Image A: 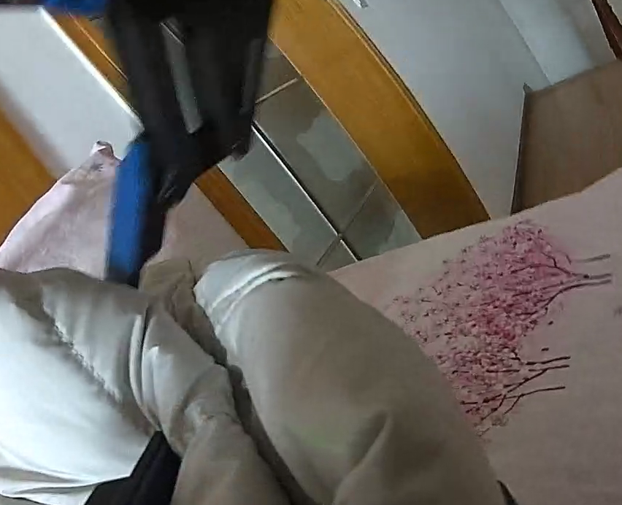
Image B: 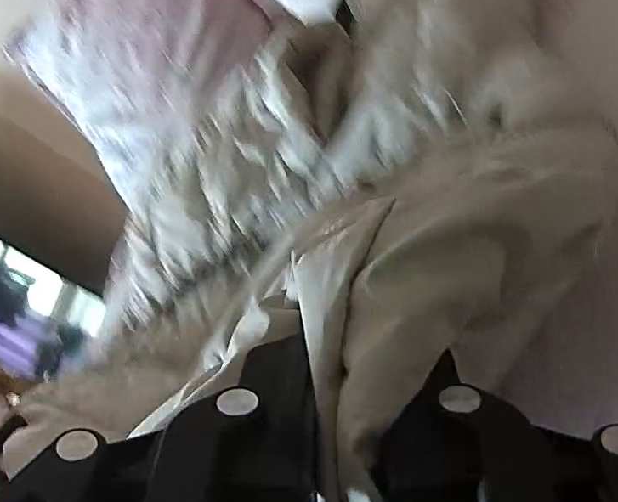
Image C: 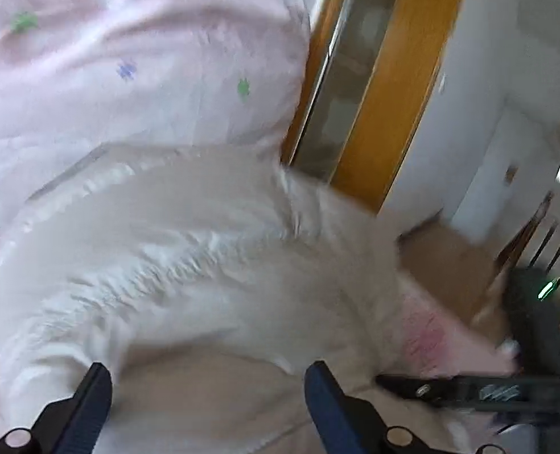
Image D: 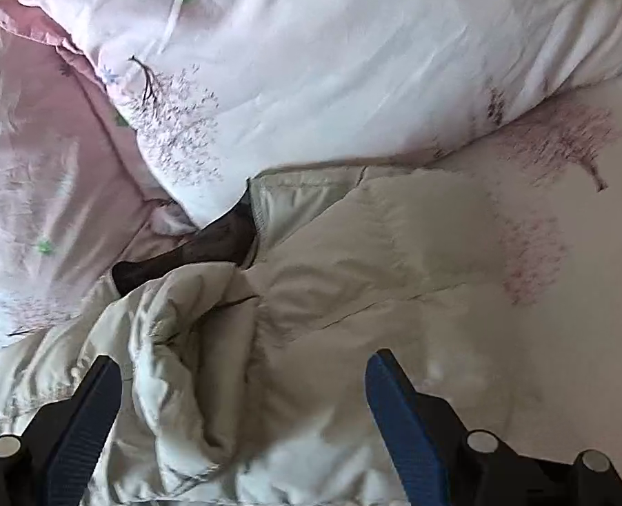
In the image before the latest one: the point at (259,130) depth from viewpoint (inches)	17.0
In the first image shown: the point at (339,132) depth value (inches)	65.5
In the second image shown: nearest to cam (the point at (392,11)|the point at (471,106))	point at (471,106)
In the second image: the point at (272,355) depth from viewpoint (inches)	4.0
